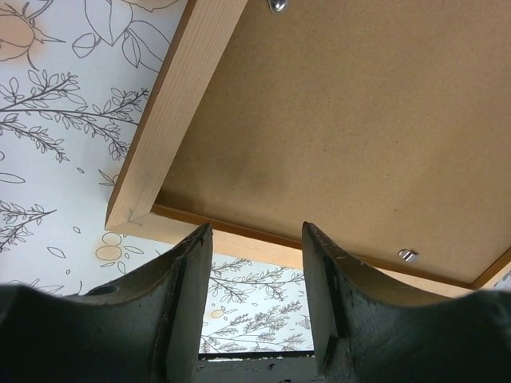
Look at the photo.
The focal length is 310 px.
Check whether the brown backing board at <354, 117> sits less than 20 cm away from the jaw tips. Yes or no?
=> Yes
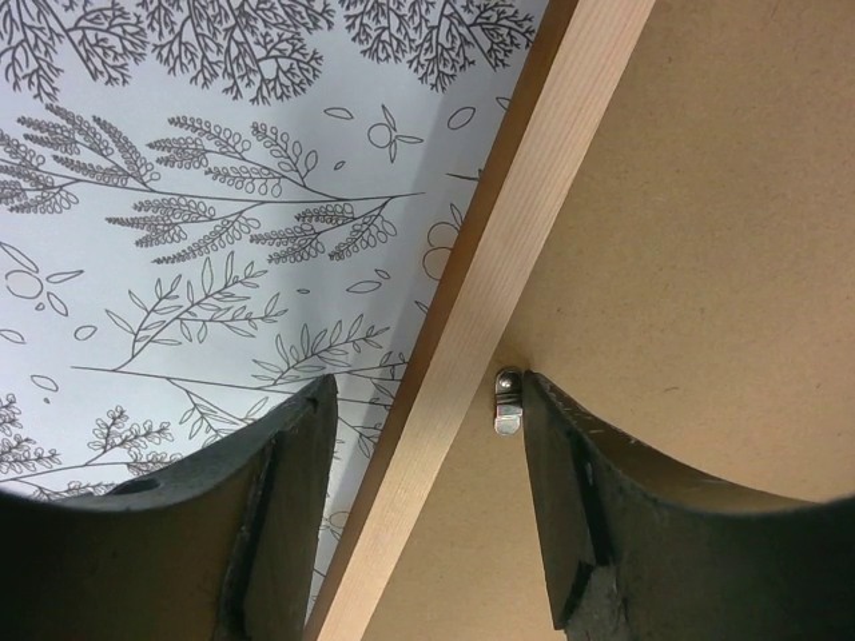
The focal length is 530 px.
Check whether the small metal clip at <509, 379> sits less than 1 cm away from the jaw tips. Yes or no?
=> No
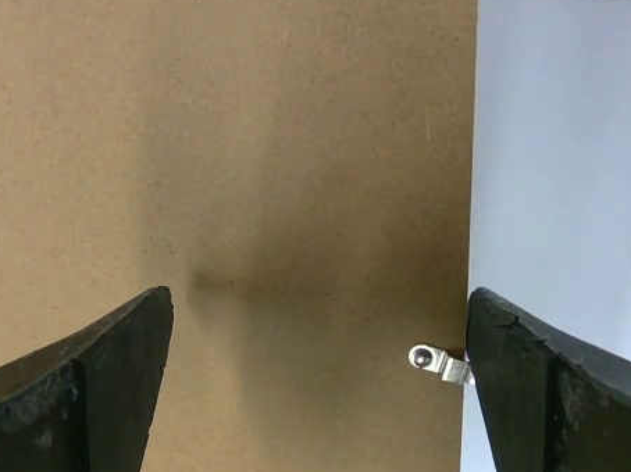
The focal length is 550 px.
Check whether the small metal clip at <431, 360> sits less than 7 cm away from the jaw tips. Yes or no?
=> Yes
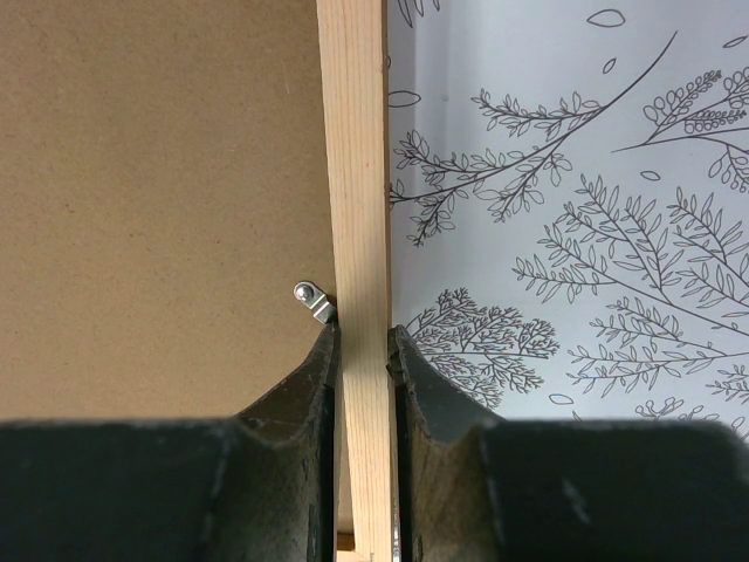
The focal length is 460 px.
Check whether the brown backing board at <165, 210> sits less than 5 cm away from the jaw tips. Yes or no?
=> No
